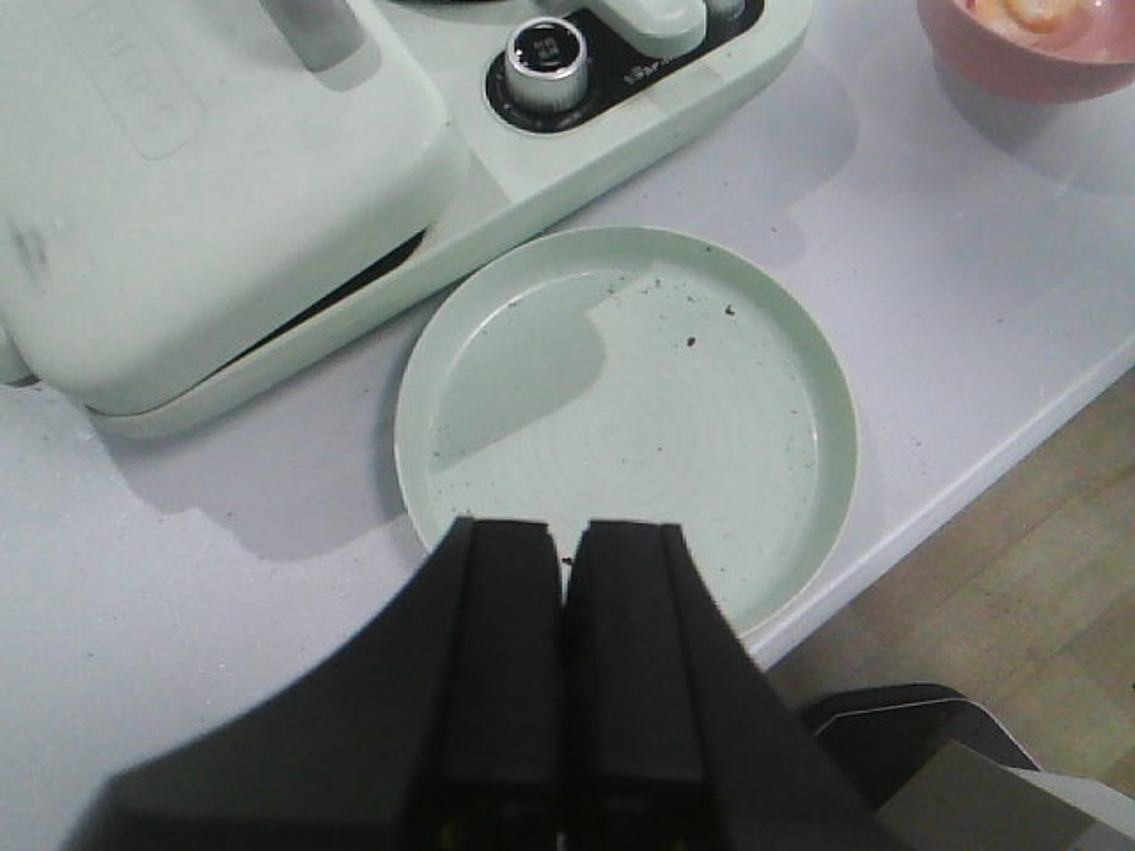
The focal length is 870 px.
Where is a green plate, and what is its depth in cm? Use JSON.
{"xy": [616, 373], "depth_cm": 37.2}
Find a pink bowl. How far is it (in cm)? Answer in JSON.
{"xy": [1041, 71], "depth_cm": 38.0}
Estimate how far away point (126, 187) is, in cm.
29.0
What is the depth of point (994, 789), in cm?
73.2
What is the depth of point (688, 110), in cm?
36.3
